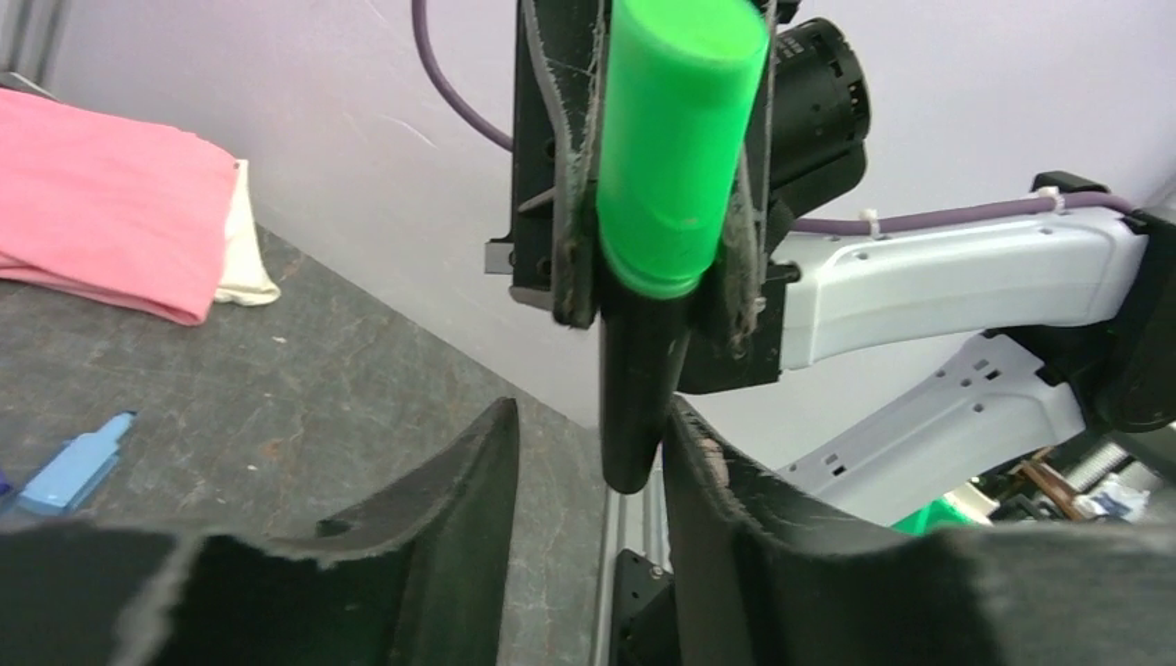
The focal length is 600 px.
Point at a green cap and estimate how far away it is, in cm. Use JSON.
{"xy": [688, 45], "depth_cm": 6.2}
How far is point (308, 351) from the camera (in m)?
0.509
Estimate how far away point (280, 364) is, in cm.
47.6
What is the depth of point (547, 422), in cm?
64.6
